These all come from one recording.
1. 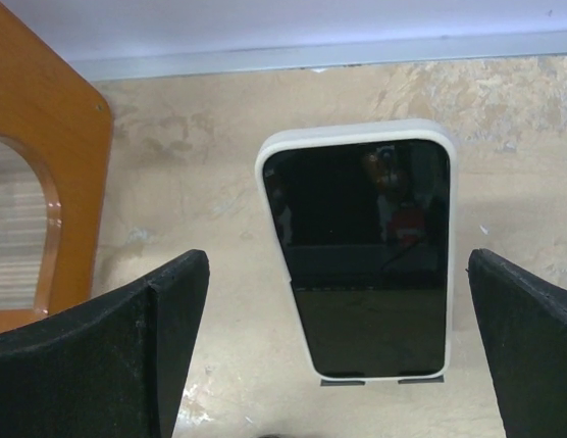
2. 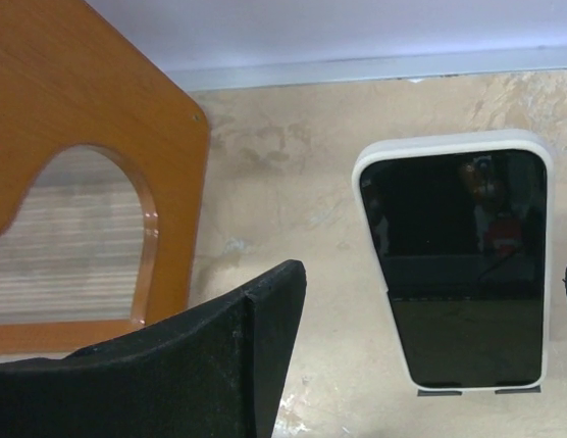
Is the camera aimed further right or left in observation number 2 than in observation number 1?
left
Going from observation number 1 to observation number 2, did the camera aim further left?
yes
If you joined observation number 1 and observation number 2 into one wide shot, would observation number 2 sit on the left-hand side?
yes
